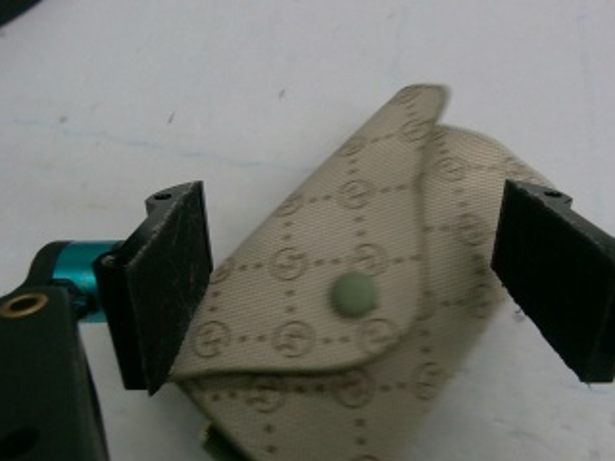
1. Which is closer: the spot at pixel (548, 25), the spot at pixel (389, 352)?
spot at pixel (389, 352)
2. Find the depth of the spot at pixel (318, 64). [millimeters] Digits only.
154
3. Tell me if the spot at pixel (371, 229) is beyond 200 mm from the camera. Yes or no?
no
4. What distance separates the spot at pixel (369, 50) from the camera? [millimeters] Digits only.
156
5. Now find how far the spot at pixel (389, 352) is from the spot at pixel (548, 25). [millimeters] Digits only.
147
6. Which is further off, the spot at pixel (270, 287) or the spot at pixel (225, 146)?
spot at pixel (225, 146)
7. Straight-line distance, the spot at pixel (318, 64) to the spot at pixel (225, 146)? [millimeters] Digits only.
48
